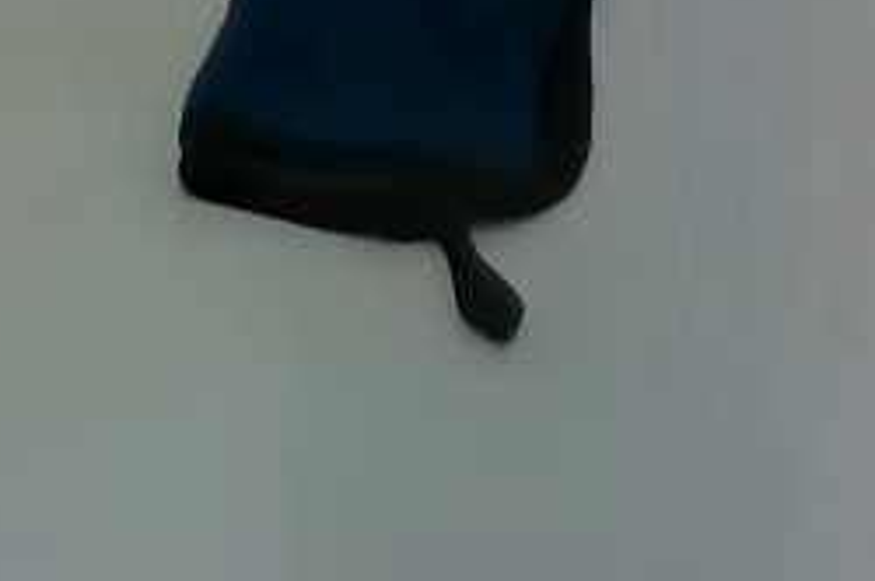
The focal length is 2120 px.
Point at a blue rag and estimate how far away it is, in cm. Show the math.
Position in the image: (397, 82)
Endpoints: (224, 23), (588, 146)
Span in the image = √((588 − 224)² + (146 − 23)²) = 384 px
Actual span ≈ 10.6 cm
Depth = focal length × actual span / span in the image = 2120 × 10.6 / 384 = 58.5 cm
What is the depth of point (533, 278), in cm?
56.3
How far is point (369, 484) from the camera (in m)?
0.53
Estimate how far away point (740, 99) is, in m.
0.59
